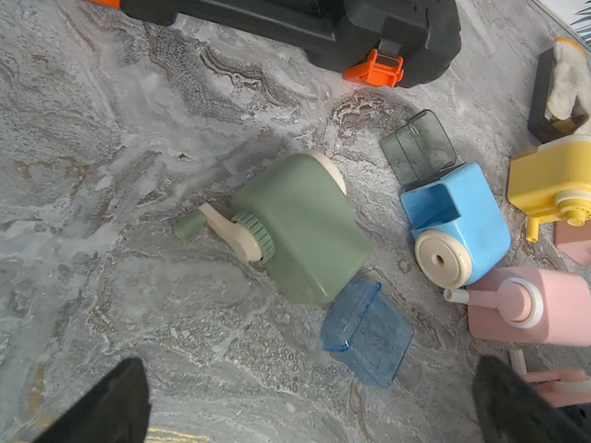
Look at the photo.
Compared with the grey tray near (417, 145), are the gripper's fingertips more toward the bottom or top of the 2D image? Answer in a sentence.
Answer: The gripper's fingertips are closer to the bottom edge than the grey tray near (417, 145).
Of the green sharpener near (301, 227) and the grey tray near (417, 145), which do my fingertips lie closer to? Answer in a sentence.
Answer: The fingertips lie closer to one of the green sharpener near (301, 227) and the grey tray near (417, 145): the green sharpener.
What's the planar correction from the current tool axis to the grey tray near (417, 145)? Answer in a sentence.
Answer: Aligning the claw with the grey tray near (417, 145) in the gripper's own frame takes 4.1 in to the right and 2.5 in down.
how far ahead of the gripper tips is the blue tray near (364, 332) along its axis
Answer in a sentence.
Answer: The forward offset of the blue tray near (364, 332) from the gripper's fingertips along the gripper's pointing direction is 4.8 in.
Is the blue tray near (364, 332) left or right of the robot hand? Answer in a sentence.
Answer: To center on the blue tray near (364, 332), the arm must translate right.
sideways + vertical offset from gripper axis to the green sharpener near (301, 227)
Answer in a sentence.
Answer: To line the gripper up with the green sharpener near (301, 227) in its own frame, it should move 0.3 in to the left and 1.8 in down.
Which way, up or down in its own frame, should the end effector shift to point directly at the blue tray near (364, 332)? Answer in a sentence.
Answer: In the tool frame, pointing straight at the blue tray near (364, 332) requires the gripper to move down.
